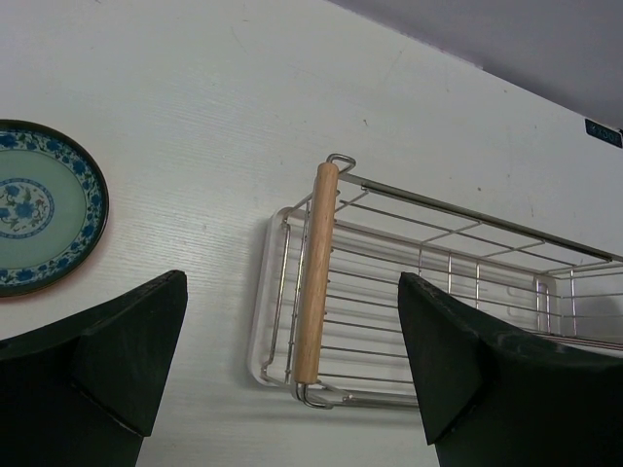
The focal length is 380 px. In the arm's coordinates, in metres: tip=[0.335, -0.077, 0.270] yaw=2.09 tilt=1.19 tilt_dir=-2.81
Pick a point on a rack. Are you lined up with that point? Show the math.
Rack: pixel (302, 320)
Going straight down, the gripper lands at: (194, 316)
Offset right in the image ≈ 0.040 m
Offset up in the image ≈ -0.011 m
Image right, in the arm's axes = (cos(yaw), sin(yaw)) = (cos(2.09), sin(2.09)) = (-0.496, 0.868)
Image up, in the arm's axes = (-sin(yaw), cos(yaw)) = (-0.868, -0.496)
Move = offset right × image right + offset up × image up = 0.040 × (-0.496, 0.868) + (-0.011) × (-0.868, -0.496) = (-0.010, 0.040) m
Goal = tip + move = (0.335, -0.077) + (-0.010, 0.040) = (0.325, -0.037) m
Distance to move = √((-0.010)² + 0.040²) = 0.041 m
Lined up (within 0.02 m)? 0.041 ≥ 0.02, so no
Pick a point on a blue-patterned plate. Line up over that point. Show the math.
Blue-patterned plate: pixel (53, 185)
Going straight down, the gripper lands at: (194, 316)
Offset right in the image ≈ -0.133 m
Offset up in the image ≈ 0.110 m
Image right, in the arm's axes = (cos(yaw), sin(yaw)) = (cos(2.09), sin(2.09)) = (-0.496, 0.868)
Image up, in the arm's axes = (-sin(yaw), cos(yaw)) = (-0.868, -0.496)
Move = offset right × image right + offset up × image up = -0.133 × (-0.496, 0.868) + 0.110 × (-0.868, -0.496) = (-0.030, -0.170) m
Goal = tip + move = (0.335, -0.077) + (-0.030, -0.170) = (0.305, -0.247) m
Distance to move = √((-0.030)² + (-0.170)²) = 0.173 m
Lined up before moving (within 0.02 m)? 0.173 ≥ 0.02, so no
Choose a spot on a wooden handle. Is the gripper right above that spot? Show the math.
Wooden handle: pixel (325, 190)
Going straight down, the gripper lands at: (194, 316)
Offset right in the image ≈ 0.054 m
Offset up in the image ≈ 0.074 m
Image right, in the arm's axes = (cos(yaw), sin(yaw)) = (cos(2.09), sin(2.09)) = (-0.496, 0.868)
Image up, in the arm's axes = (-sin(yaw), cos(yaw)) = (-0.868, -0.496)
Move = offset right × image right + offset up × image up = 0.054 × (-0.496, 0.868) + 0.074 × (-0.868, -0.496) = (-0.091, 0.010) m
Goal = tip + move = (0.335, -0.077) + (-0.091, 0.010) = (0.244, -0.067) m
Distance to move = √((-0.091)² + 0.010²) = 0.092 m
Lined up (within 0.02 m)? 0.092 ≥ 0.02, so no
